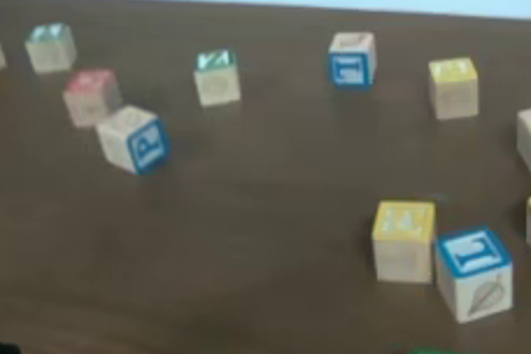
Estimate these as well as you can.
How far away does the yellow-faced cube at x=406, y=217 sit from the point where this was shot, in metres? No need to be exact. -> 0.40 metres
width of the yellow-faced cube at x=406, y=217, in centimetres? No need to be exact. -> 3 centimetres
